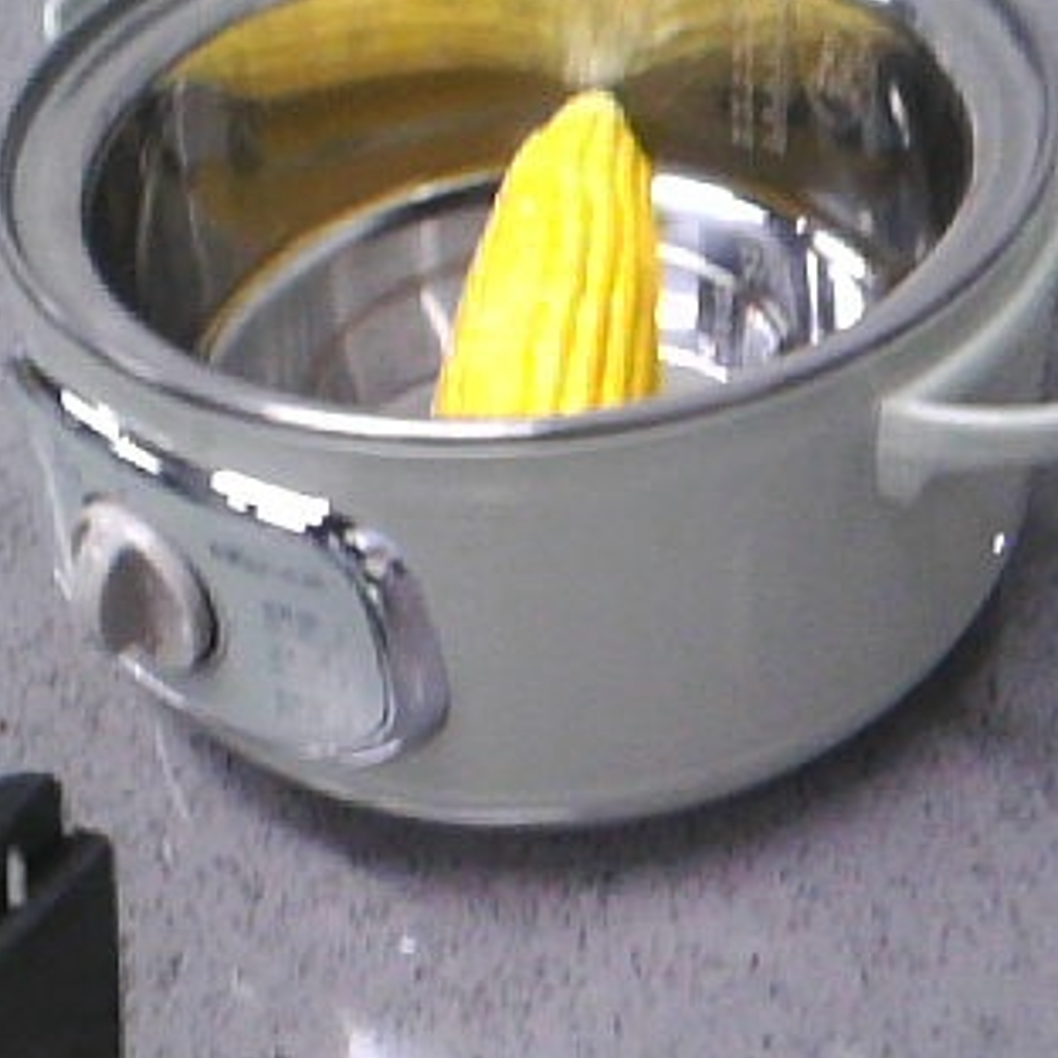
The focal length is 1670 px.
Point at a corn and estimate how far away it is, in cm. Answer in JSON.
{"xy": [557, 313], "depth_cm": 38.3}
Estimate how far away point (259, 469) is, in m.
0.31
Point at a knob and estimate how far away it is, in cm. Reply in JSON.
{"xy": [137, 598], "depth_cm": 33.8}
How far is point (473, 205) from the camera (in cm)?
48.6
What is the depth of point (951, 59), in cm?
38.6
